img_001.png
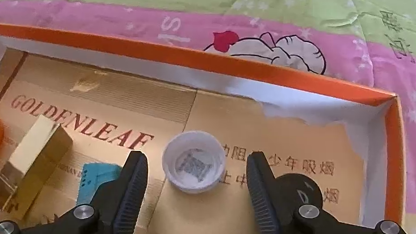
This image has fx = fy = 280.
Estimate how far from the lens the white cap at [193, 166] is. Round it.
Approximately 13 cm.
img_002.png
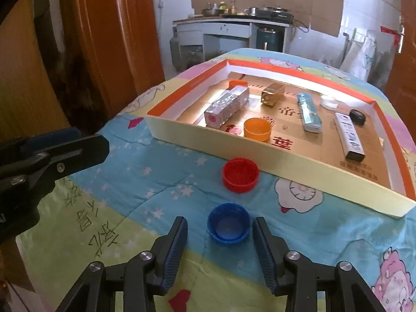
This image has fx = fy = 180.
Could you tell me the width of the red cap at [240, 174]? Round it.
Around 3 cm across.
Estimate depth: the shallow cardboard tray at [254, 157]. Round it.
I'd say 15 cm.
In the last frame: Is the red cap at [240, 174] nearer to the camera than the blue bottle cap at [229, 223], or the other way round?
The blue bottle cap is nearer the lens.
